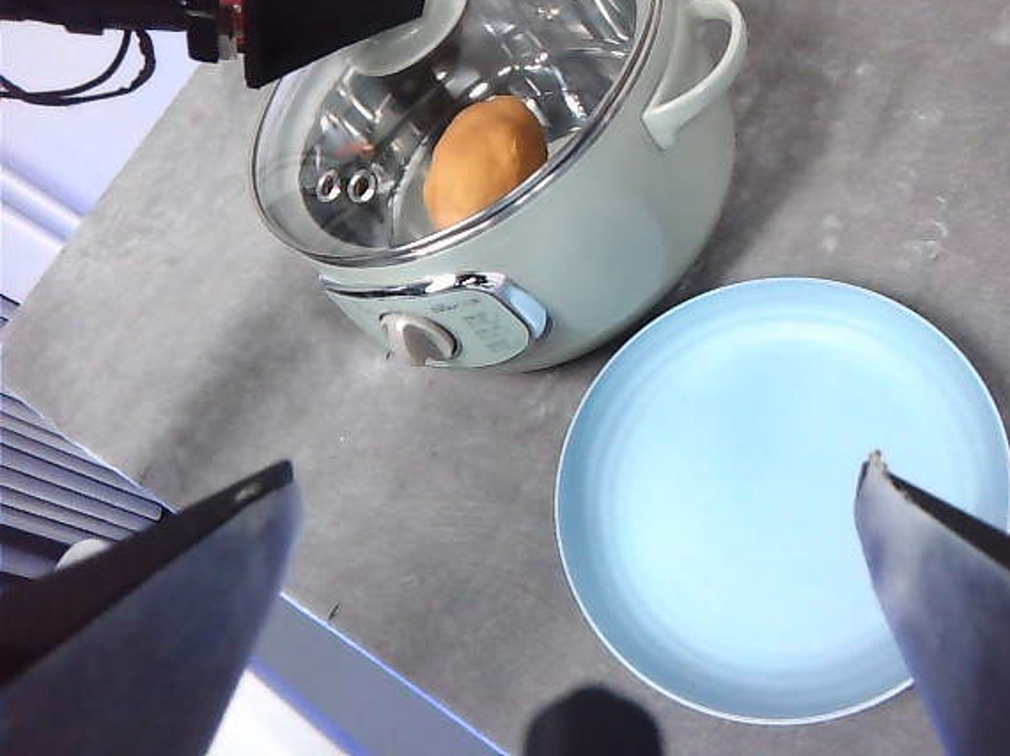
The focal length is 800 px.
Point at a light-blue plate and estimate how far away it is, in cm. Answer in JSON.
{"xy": [722, 436], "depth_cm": 39.0}
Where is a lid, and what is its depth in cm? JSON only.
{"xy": [553, 25], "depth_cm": 46.2}
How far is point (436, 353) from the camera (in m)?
0.402
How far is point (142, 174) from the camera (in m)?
0.787
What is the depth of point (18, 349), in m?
0.730
